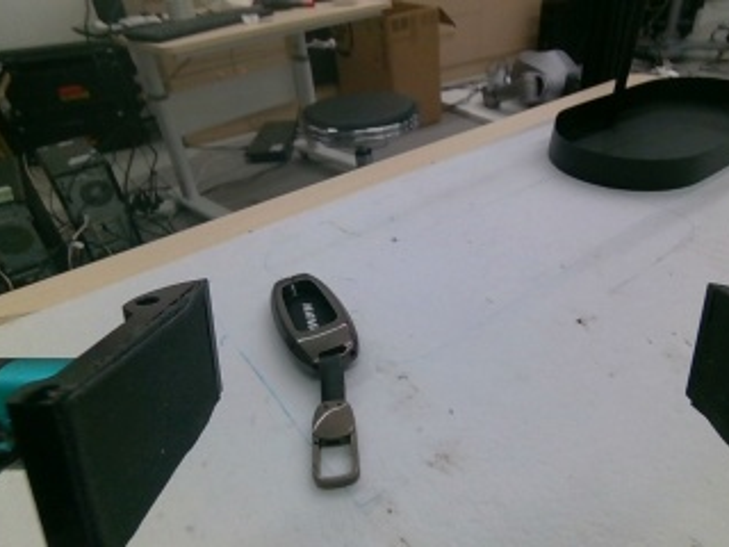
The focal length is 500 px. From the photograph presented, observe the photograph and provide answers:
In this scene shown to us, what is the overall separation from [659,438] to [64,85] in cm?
274.6

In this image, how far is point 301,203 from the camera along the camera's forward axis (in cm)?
50.1

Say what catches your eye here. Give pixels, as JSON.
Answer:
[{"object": "keyboard", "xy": [183, 23]}]

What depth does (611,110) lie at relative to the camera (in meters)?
0.547

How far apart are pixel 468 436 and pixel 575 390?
6.4 cm

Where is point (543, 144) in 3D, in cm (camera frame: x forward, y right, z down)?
(51.5, 19.2, -13.8)

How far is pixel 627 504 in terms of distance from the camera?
0.652 ft

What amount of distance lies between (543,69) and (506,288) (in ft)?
7.641

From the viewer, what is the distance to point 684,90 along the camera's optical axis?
1.899ft

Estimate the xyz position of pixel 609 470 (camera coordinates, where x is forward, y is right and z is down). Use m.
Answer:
(0.212, 0.110, 0.088)

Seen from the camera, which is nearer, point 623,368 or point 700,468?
point 700,468

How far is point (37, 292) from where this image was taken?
0.417 m

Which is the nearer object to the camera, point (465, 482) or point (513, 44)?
point (465, 482)

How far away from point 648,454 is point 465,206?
0.254 metres

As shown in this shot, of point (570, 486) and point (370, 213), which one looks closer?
point (570, 486)

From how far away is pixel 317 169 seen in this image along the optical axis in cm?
218.1

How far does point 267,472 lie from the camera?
234 mm

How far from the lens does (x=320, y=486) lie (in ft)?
0.735
